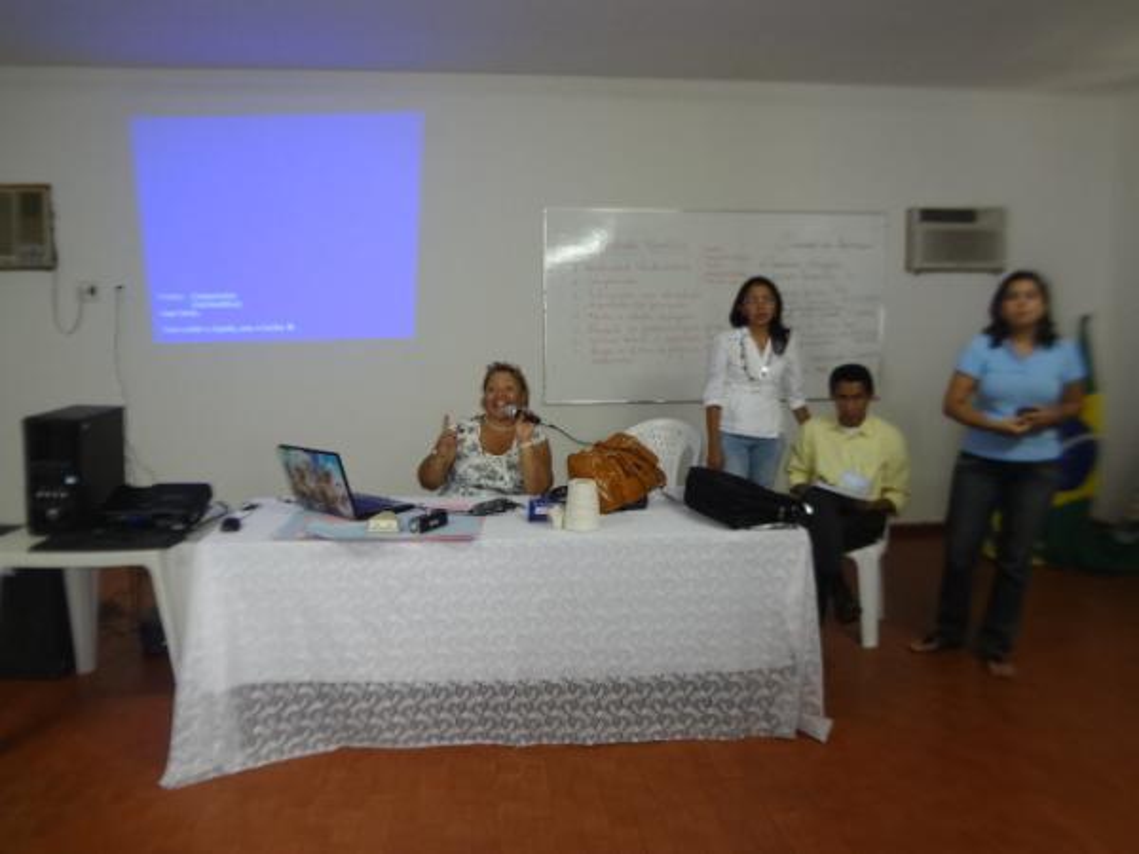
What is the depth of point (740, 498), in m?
2.213
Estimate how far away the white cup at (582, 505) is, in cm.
216.0
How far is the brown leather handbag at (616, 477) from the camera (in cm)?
235.7
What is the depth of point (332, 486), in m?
2.254
